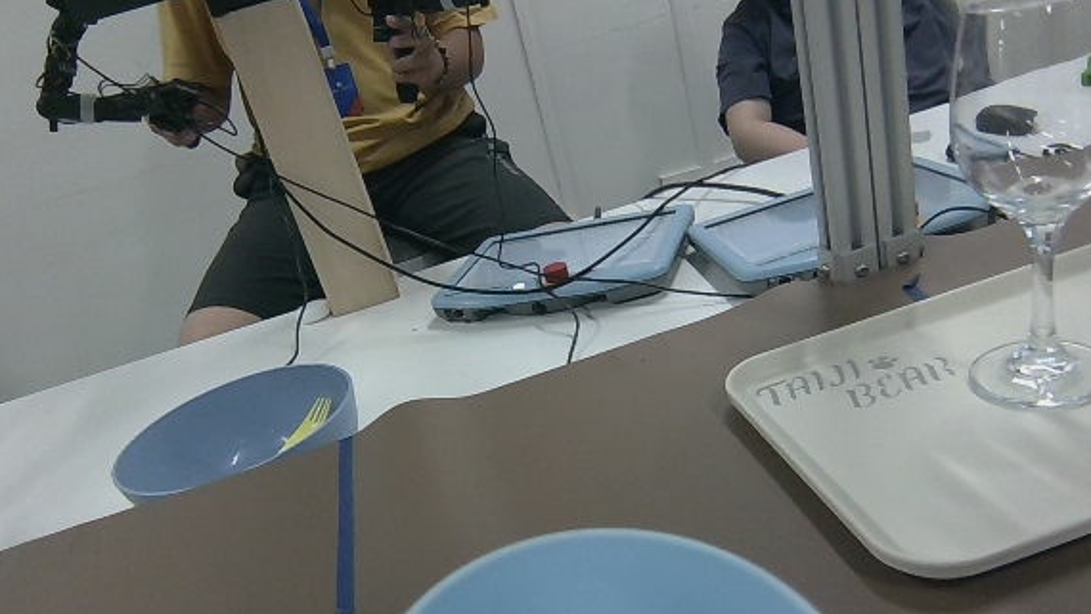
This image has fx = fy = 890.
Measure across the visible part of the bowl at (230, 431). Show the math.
Real span: about 19.4 cm
Edges: (113, 467), (351, 389)
Span in pixels = sqrt((351 - 113)^2 + (467 - 389)^2) = 250 px
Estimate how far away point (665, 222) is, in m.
1.088
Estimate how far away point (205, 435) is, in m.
0.772
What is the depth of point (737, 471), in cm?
47.0
